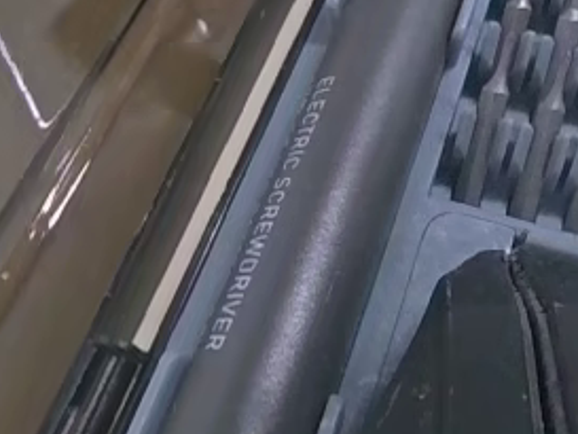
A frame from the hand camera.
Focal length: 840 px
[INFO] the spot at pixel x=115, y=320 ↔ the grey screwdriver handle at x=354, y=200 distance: 3.4 centimetres
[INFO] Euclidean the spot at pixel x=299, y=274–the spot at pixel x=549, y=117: 4.3 centimetres
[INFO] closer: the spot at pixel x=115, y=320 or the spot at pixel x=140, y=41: the spot at pixel x=115, y=320
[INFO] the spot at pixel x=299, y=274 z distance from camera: 9.7 centimetres
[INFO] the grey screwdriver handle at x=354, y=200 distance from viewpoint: 10.2 centimetres
